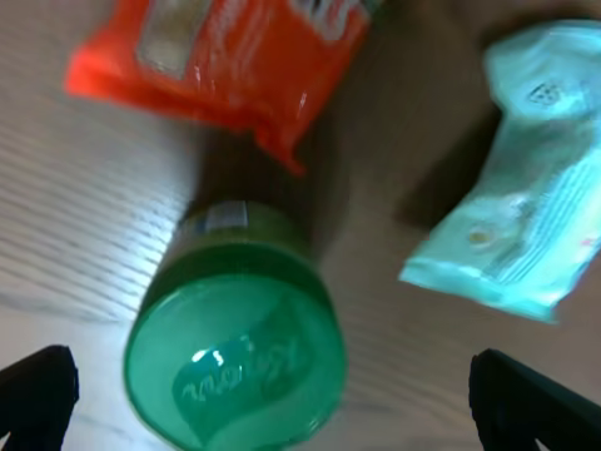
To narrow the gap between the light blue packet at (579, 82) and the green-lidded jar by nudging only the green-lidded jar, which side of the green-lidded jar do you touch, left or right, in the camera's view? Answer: Left
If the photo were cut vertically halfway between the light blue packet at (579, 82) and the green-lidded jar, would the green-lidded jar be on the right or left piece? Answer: Left
